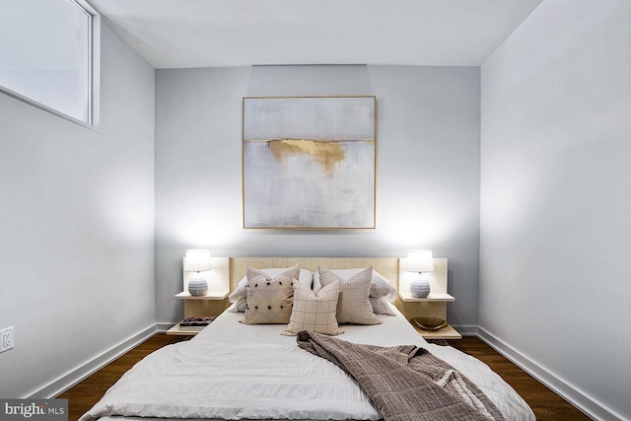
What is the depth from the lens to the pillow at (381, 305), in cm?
293.2
